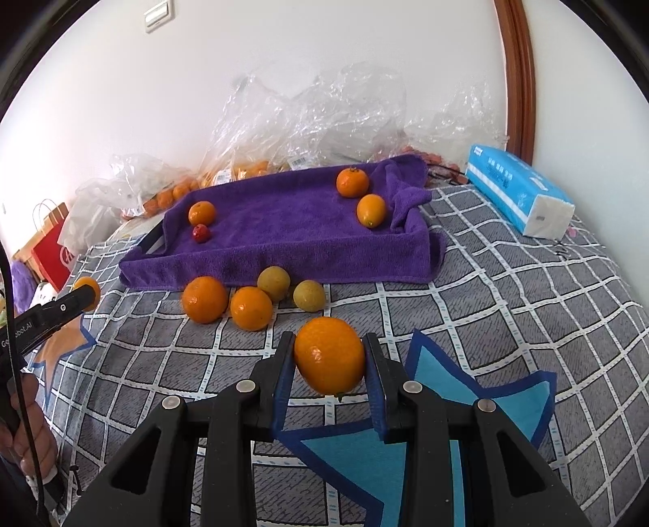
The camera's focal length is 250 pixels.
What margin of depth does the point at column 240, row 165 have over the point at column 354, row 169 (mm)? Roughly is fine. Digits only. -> 108
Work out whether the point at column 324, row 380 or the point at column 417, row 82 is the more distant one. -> point at column 417, row 82
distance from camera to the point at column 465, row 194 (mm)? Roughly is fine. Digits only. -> 278
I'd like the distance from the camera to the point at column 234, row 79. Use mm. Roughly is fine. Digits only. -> 377
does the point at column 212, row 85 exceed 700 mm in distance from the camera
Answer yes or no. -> no
